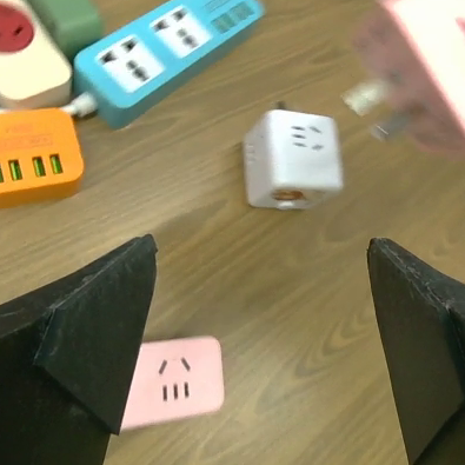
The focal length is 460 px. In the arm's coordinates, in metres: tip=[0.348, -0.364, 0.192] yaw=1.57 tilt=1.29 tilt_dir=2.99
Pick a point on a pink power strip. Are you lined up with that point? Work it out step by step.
Pink power strip: at (178, 378)
Going straight down, the gripper lands at: (148, 311)
Gap right in the picture ≈ 0.015 m
Gap up in the picture ≈ -0.041 m
Picture right, in the arm's axes = (cos(yaw), sin(yaw)) = (cos(1.57), sin(1.57)) = (0.001, 1.000)
Picture up, in the arm's axes = (-sin(yaw), cos(yaw)) = (-1.000, 0.001)
Move = gap right × picture right + gap up × picture up = 0.015 × (0.001, 1.000) + (-0.041) × (-1.000, 0.001) = (0.041, 0.015) m
New position = tip + move = (0.348, -0.364) + (0.041, 0.015) = (0.389, -0.349) m
Distance to move = √(0.041² + 0.015²) = 0.044 m
Lined up (within 0.02 m)? 0.044 ≥ 0.02, so no
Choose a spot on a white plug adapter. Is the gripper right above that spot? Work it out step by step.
White plug adapter: at (291, 151)
Going straight down, the gripper lands at: (148, 311)
Gap right in the picture ≈ 0.076 m
Gap up in the picture ≈ 0.105 m
Picture right, in the arm's axes = (cos(yaw), sin(yaw)) = (cos(1.57), sin(1.57)) = (0.001, 1.000)
Picture up, in the arm's axes = (-sin(yaw), cos(yaw)) = (-1.000, 0.001)
Move = gap right × picture right + gap up × picture up = 0.076 × (0.001, 1.000) + 0.105 × (-1.000, 0.001) = (-0.105, 0.076) m
New position = tip + move = (0.348, -0.364) + (-0.105, 0.076) = (0.243, -0.288) m
Distance to move = √((-0.105)² + 0.076²) = 0.130 m
Lined up (within 0.02 m)? 0.130 ≥ 0.02, so no
